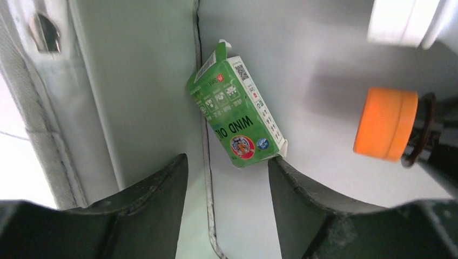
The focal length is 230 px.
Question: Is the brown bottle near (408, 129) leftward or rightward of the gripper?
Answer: right

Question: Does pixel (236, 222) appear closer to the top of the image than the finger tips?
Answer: no

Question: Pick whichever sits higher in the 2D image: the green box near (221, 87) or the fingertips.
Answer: the green box near (221, 87)

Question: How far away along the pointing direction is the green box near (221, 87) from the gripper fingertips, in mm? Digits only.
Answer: 16

